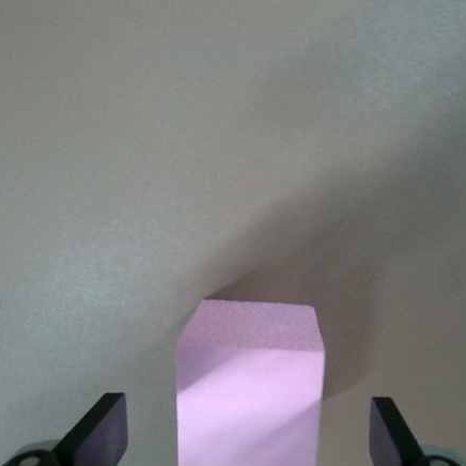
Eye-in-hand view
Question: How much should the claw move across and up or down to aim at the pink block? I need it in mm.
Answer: 0mm left and 4mm up

